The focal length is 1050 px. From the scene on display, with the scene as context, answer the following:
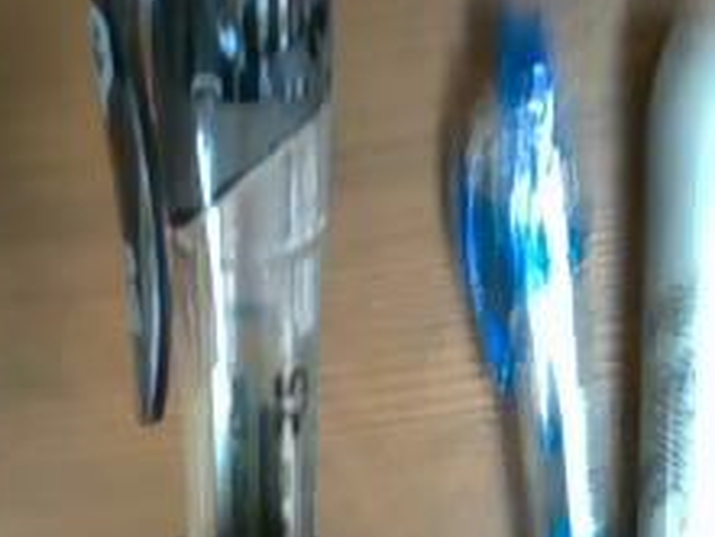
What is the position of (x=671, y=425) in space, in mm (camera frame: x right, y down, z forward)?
(46, 23, 160)

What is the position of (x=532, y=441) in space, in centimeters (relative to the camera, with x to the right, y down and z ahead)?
(2.6, 2.6, 16.4)

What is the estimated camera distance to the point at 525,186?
146 mm

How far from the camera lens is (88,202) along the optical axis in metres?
0.149

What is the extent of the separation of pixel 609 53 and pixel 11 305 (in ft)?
0.307

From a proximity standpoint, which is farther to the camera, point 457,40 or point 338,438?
point 338,438

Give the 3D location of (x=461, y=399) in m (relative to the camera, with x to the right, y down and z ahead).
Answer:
(0.015, 0.020, 0.163)

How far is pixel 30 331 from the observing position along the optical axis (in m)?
0.158

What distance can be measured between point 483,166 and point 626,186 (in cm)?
2.0

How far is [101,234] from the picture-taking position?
15.1cm

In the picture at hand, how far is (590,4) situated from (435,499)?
0.080 m

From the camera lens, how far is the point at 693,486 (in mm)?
164

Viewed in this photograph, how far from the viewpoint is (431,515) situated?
172mm

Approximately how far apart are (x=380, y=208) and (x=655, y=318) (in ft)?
0.140

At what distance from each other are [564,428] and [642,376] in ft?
0.046

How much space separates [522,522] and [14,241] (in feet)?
0.299

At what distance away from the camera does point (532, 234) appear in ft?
0.486

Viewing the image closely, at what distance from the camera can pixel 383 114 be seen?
0.145 meters

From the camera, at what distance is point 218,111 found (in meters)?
0.067
